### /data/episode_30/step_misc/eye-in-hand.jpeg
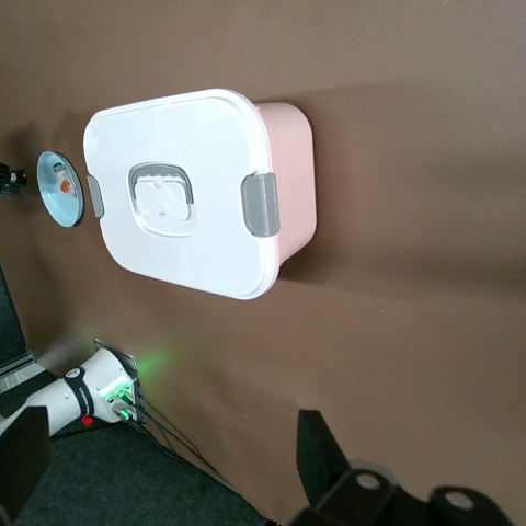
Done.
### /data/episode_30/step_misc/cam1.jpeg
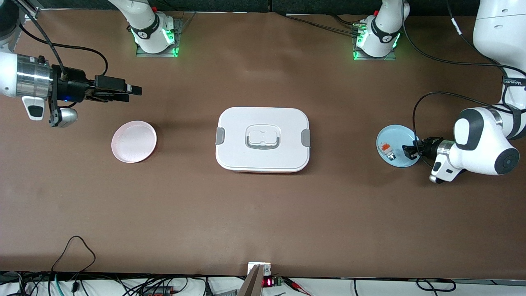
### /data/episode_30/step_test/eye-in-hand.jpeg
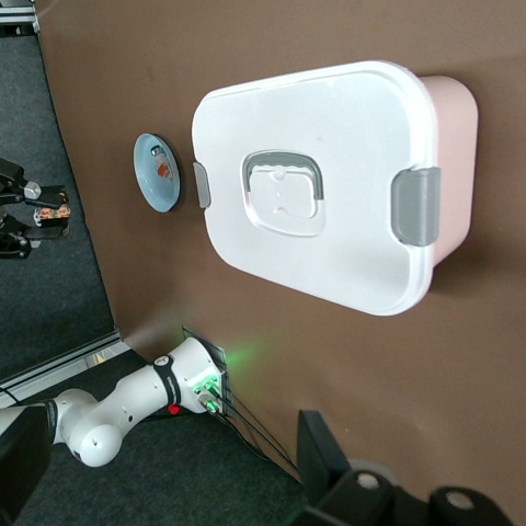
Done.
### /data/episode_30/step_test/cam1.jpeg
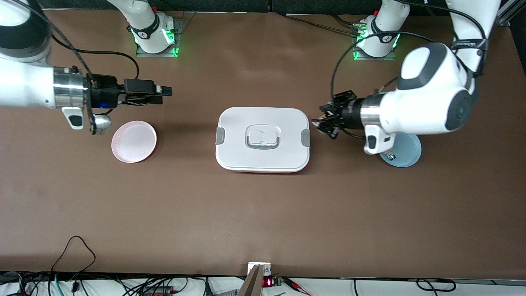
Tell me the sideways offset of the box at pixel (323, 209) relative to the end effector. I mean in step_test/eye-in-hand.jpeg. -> 135 millimeters right
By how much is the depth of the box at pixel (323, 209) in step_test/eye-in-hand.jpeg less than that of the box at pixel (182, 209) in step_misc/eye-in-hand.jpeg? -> 89 millimeters
